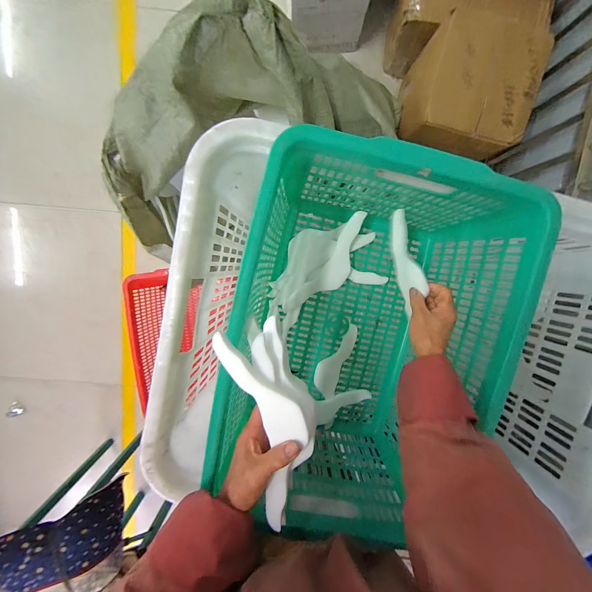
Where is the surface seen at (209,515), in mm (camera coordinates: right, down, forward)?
(-99, 250, 296)

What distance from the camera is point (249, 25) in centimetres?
41.7

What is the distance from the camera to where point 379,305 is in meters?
0.592

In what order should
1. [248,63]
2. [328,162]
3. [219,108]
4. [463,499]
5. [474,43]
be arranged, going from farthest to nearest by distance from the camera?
[474,43]
[219,108]
[248,63]
[328,162]
[463,499]

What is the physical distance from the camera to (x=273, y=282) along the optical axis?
0.556 m

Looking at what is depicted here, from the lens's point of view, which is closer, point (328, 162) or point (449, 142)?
point (328, 162)

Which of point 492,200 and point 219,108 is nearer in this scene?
point 492,200

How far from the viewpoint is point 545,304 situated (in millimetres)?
592

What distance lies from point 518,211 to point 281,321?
445 mm

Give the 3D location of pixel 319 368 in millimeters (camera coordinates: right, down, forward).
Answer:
(55, 168, 601)

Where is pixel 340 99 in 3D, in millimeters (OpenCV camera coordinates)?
(93, -409, 539)

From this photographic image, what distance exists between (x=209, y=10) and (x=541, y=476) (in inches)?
40.87

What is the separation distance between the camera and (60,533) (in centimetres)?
74.7

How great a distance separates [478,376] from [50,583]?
4.092ft

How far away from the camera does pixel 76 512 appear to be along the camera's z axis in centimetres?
76.7

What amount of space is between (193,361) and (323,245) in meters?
0.335

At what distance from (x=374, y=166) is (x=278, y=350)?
27.9 cm

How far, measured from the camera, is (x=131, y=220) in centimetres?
64.8

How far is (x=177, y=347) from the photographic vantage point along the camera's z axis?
0.394 metres

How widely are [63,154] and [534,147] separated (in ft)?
6.817

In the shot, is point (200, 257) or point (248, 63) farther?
point (248, 63)

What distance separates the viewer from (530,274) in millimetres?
370

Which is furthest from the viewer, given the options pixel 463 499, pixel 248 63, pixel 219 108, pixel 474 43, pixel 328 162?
pixel 474 43
